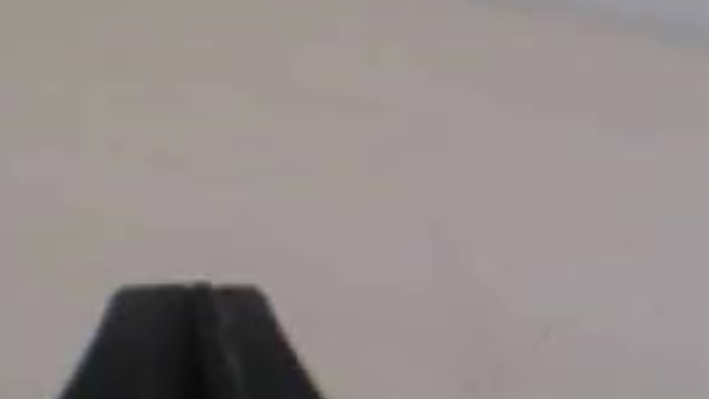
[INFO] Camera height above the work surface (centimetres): 28.7
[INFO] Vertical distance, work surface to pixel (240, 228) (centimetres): 0.0
